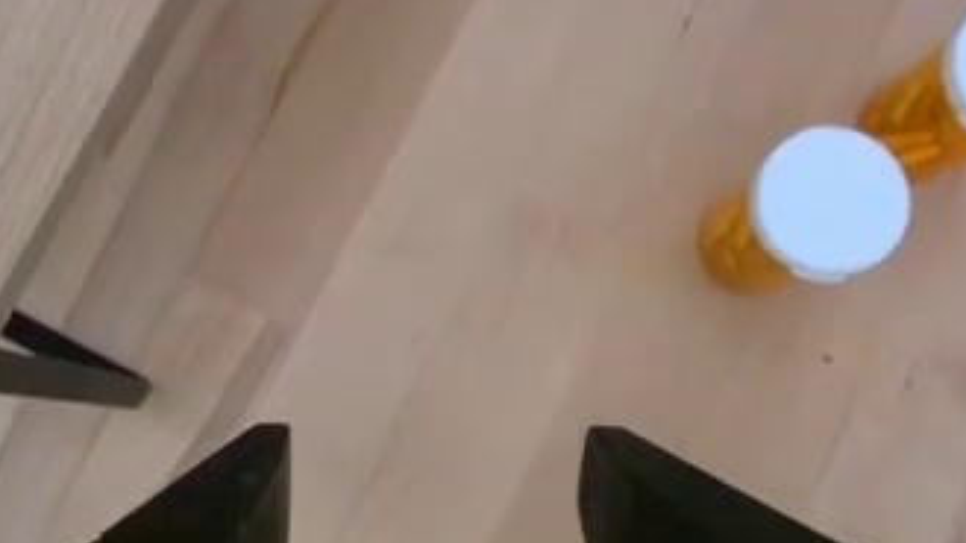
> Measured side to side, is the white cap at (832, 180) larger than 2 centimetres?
Yes
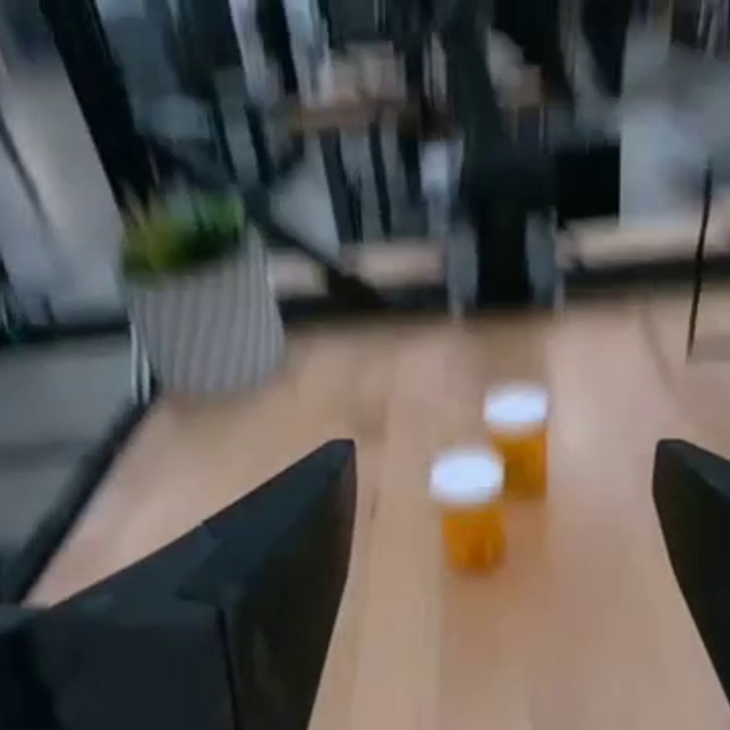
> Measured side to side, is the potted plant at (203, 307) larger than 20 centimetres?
No
